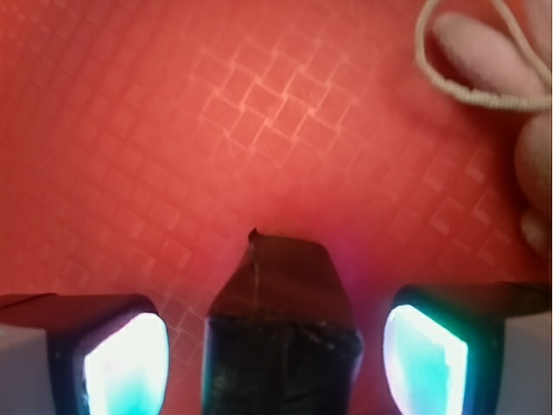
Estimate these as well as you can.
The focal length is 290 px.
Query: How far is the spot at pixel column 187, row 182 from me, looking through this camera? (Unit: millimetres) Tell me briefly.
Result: The spot at pixel column 187, row 182 is at a depth of 81 millimetres.
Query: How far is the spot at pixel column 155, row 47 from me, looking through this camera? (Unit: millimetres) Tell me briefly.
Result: The spot at pixel column 155, row 47 is at a depth of 79 millimetres.
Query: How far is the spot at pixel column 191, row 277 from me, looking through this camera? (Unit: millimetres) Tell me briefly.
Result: The spot at pixel column 191, row 277 is at a depth of 84 millimetres.
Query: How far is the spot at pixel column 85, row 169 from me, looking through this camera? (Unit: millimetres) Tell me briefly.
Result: The spot at pixel column 85, row 169 is at a depth of 84 millimetres.
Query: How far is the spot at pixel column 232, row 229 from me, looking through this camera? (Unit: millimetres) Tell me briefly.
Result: The spot at pixel column 232, row 229 is at a depth of 81 millimetres.
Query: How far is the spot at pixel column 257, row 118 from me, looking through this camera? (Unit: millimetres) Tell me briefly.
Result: The spot at pixel column 257, row 118 is at a depth of 77 millimetres.
